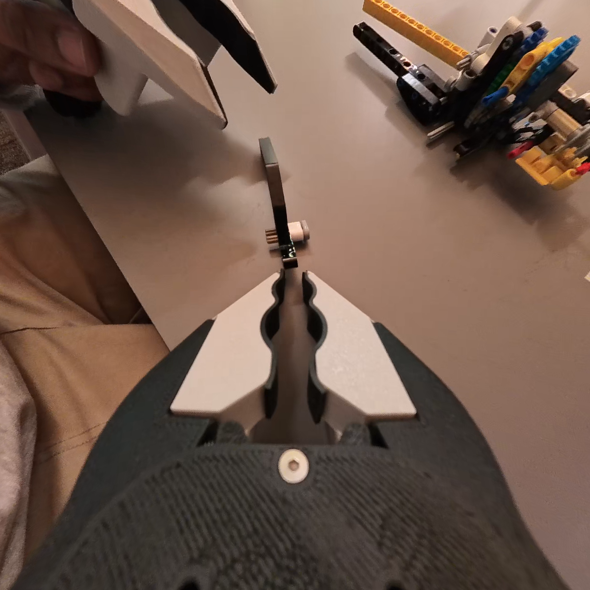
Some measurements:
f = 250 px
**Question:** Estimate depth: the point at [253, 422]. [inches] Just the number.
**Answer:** 2.9

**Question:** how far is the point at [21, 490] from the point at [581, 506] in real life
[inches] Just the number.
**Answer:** 11.2

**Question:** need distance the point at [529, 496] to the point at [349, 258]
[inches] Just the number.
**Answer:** 6.1

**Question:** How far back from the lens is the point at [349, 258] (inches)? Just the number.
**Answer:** 6.4

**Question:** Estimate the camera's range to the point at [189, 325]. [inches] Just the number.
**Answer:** 5.8

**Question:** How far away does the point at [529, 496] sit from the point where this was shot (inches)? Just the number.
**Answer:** 5.0

